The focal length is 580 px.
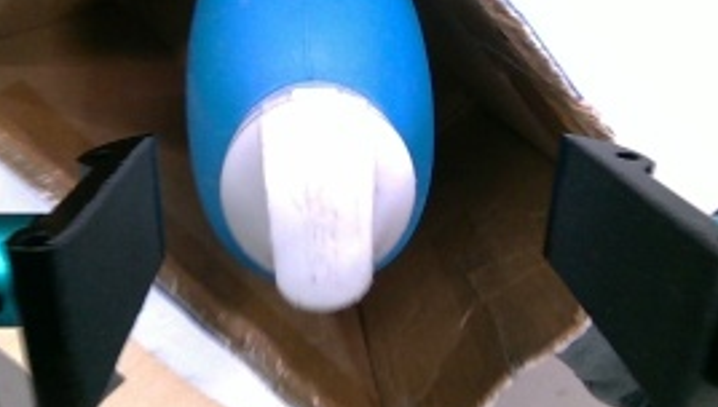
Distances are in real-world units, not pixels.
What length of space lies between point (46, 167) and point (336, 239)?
64mm

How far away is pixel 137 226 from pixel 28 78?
0.234 feet

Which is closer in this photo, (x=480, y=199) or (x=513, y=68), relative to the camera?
(x=513, y=68)

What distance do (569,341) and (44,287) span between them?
0.116 metres

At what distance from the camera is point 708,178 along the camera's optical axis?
12.91 inches

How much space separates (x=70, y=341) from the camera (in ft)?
0.229

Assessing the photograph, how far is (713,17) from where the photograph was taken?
29.2 centimetres

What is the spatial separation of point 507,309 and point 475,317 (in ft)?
0.037

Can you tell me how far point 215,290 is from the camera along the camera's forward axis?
14.4cm

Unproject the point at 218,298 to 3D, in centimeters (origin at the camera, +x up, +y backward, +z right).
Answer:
(-2.3, -14.3, -3.5)

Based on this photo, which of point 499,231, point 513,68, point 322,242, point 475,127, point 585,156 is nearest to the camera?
point 322,242

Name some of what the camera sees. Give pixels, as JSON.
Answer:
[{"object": "blue rounded bottle", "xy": [314, 68]}]

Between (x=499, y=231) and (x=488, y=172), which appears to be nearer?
(x=499, y=231)

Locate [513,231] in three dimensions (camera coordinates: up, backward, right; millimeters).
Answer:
(-9, -189, 48)

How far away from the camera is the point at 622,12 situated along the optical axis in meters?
0.286

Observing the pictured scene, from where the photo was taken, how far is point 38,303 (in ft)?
0.220

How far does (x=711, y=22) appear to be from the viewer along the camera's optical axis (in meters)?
0.293

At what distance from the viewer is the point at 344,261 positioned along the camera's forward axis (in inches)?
2.98
